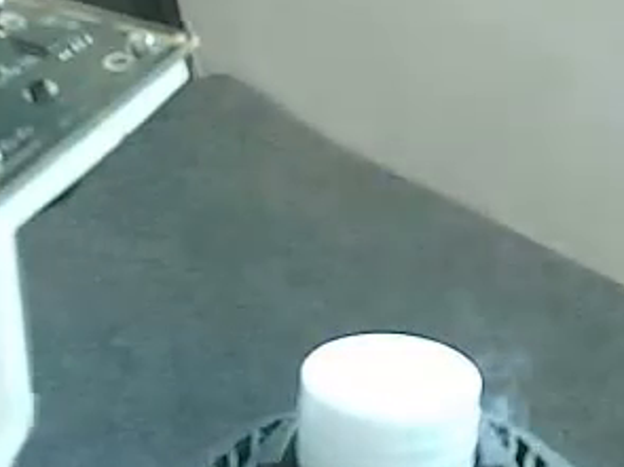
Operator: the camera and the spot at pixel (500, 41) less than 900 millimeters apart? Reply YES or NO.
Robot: YES
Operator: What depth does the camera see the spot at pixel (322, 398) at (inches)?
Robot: 4.4 inches
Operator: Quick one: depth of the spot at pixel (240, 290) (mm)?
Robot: 551 millimeters
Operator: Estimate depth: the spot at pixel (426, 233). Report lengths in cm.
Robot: 57.3 centimeters
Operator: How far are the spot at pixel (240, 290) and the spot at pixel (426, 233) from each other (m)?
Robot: 0.116 meters
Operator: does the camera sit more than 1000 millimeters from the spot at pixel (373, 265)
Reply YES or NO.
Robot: NO
